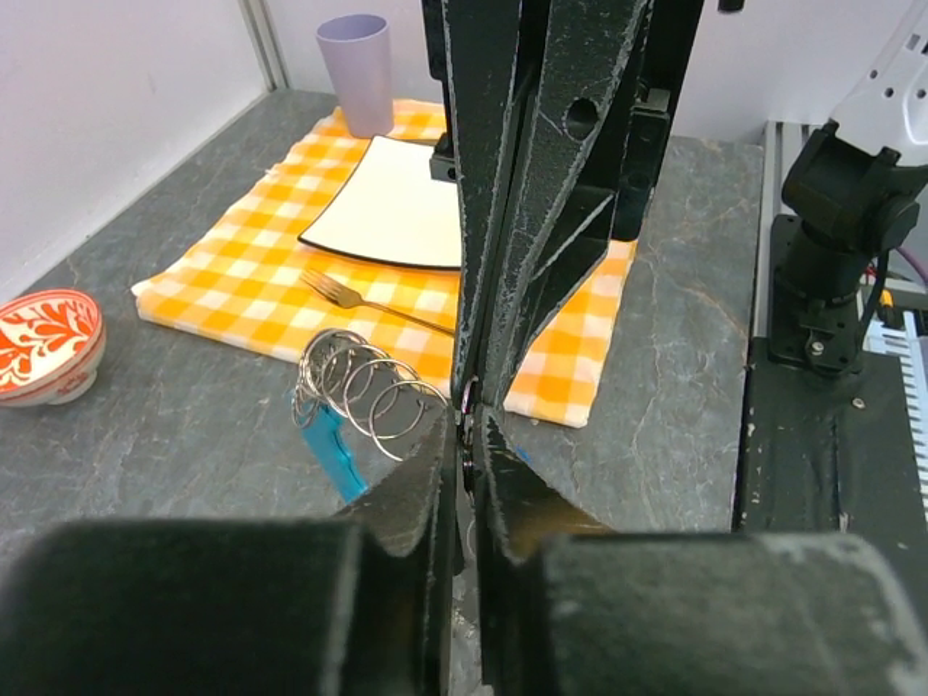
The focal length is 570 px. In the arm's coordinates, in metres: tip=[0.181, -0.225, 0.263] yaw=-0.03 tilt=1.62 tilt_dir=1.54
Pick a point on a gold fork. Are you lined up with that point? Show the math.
Gold fork: pixel (345, 297)
Going straight down, the gripper lands at: (511, 665)
Offset right in the picture ≈ -0.140 m
Offset up in the picture ≈ 0.312 m
Picture right, in the arm's axes = (cos(yaw), sin(yaw)) = (cos(-0.03), sin(-0.03)) = (1.000, -0.030)
Picture up, in the arm's axes = (-sin(yaw), cos(yaw)) = (0.030, 1.000)
Move = offset right · picture right + offset up · picture up = -0.140 · (1.000, -0.030) + 0.312 · (0.030, 1.000) = (-0.131, 0.316) m
Target = tip + move = (0.181, -0.225) + (-0.131, 0.316) = (0.050, 0.091) m
Distance to move = √((-0.131)² + 0.316²) = 0.342 m
Lined up (within 0.02 m)? 0.342 ≥ 0.02, so no
